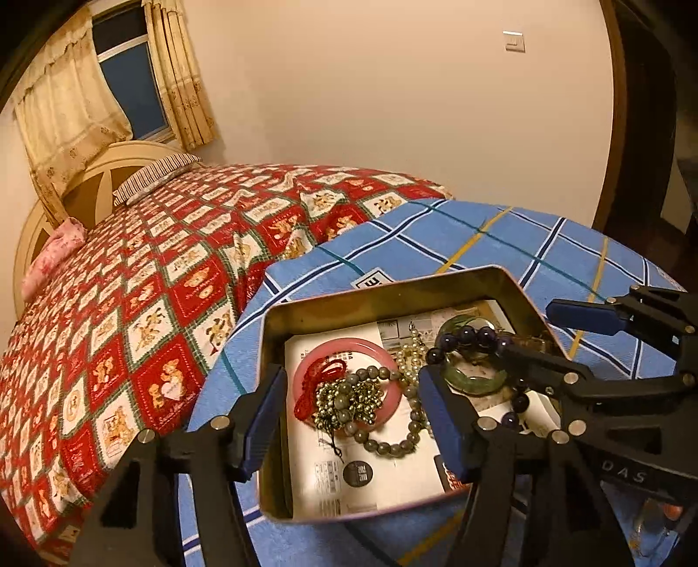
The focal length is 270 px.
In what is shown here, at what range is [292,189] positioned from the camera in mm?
506

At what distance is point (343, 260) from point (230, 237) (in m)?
0.22

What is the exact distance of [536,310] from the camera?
0.16 metres

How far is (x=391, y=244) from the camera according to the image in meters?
0.30

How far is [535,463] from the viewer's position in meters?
0.06

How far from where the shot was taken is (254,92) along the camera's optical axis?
1589mm

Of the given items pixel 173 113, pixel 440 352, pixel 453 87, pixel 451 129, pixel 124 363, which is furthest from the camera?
pixel 173 113

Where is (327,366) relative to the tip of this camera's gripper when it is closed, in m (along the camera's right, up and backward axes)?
(-0.017, -0.013, -0.061)

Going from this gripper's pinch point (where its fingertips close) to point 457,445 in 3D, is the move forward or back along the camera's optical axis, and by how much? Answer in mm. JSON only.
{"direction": "back", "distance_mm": 64}

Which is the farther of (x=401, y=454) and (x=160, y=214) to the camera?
(x=160, y=214)

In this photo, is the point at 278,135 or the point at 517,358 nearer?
the point at 517,358

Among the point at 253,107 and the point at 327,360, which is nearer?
the point at 327,360

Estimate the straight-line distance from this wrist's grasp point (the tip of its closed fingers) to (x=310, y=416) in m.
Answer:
0.06

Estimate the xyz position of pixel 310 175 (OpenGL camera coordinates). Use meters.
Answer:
(-0.097, 0.301, -0.589)

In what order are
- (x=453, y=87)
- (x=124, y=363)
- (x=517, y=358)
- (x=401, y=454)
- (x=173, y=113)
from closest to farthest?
(x=517, y=358) < (x=401, y=454) < (x=124, y=363) < (x=453, y=87) < (x=173, y=113)

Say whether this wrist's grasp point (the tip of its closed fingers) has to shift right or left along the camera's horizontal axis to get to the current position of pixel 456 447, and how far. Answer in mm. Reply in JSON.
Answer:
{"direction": "right", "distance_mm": 31}

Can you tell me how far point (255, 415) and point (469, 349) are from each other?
0.488 ft

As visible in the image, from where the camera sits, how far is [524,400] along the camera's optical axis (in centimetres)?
14.0

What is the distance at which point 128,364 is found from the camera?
0.784ft

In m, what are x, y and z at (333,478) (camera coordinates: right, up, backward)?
(-0.011, -0.112, -0.142)

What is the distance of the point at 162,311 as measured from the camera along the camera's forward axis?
0.29 metres

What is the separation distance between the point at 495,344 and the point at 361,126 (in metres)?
1.55

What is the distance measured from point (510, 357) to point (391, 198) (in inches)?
14.43

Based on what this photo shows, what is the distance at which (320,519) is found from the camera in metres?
0.09

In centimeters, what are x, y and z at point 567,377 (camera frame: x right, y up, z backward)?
(9.3, -3.3, -8.4)

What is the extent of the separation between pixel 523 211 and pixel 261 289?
362mm

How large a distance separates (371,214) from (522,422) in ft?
1.12
